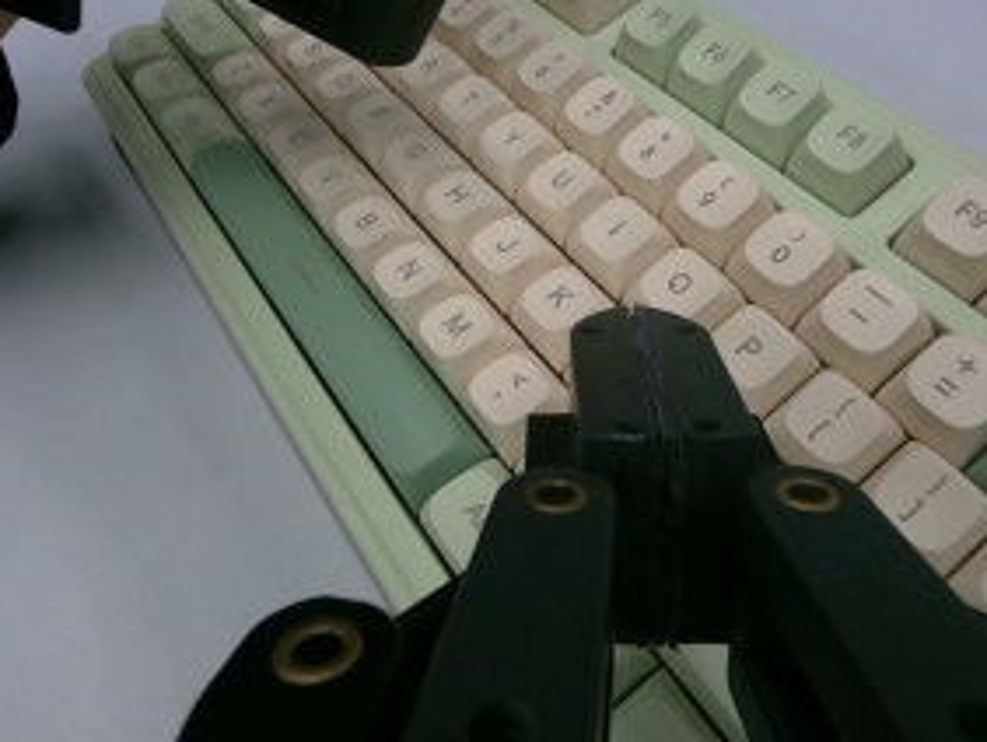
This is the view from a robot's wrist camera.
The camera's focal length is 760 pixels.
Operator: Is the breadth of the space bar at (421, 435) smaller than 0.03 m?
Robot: yes
